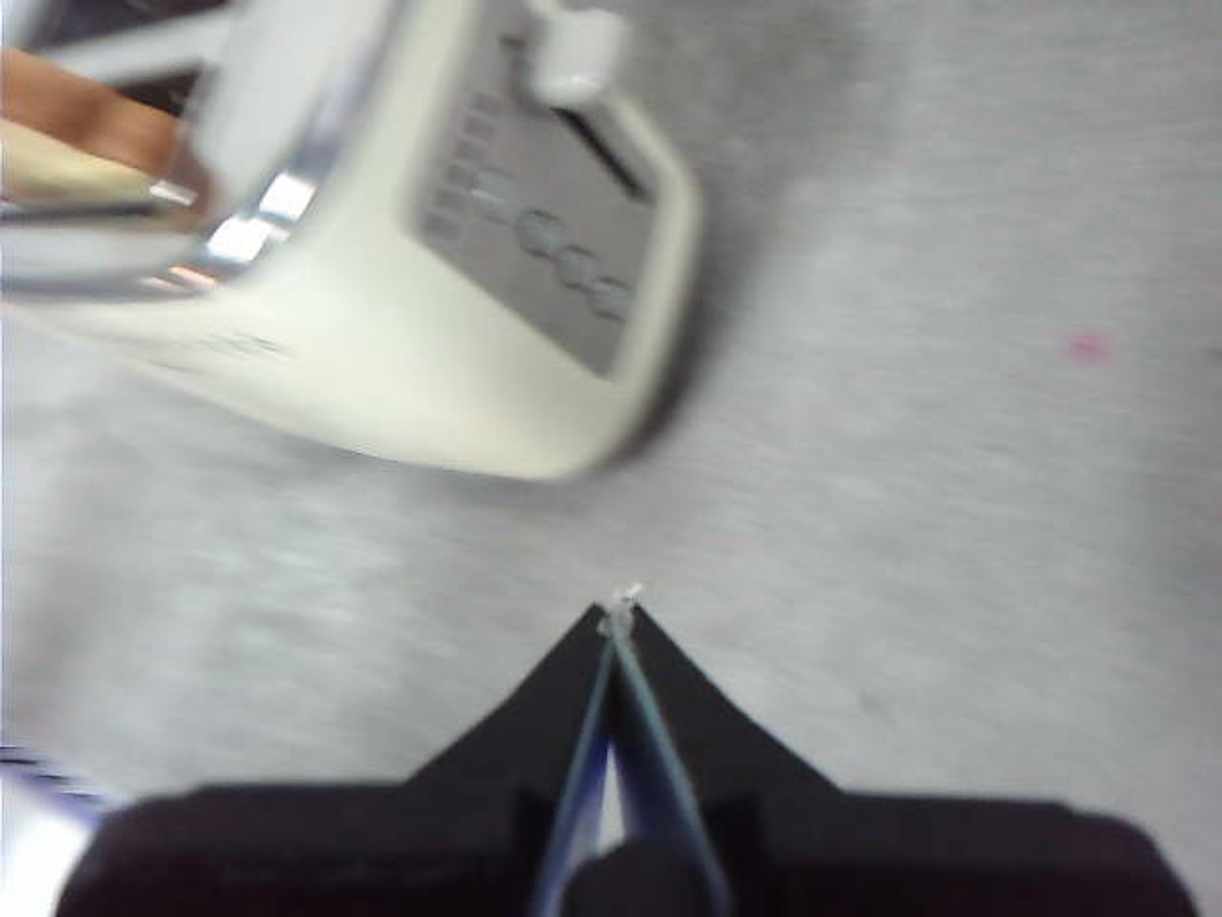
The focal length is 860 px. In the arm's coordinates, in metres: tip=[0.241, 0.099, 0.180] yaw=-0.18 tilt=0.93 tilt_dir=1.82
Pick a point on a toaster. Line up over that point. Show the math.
Toaster: at (411, 268)
Spot straight below the gripper: (888, 751)
Offset right in the image ≈ -0.078 m
Offset up in the image ≈ 0.111 m
Image right, in the arm's axes = (cos(yaw), sin(yaw)) = (cos(-0.18), sin(-0.18)) = (0.984, -0.179)
Image up, in the arm's axes = (-sin(yaw), cos(yaw)) = (0.179, 0.984)
Move = offset right · image right + offset up · image up = -0.078 · (0.984, -0.179) + 0.111 · (0.179, 0.984) = (-0.057, 0.123) m
Target = tip + move = (0.241, 0.099) + (-0.057, 0.123) = (0.184, 0.222) m
Length of the move = √((-0.057)² + 0.123²) = 0.136 m
Lined up before the move (within 0.02 m)? 0.136 ≥ 0.02, so no
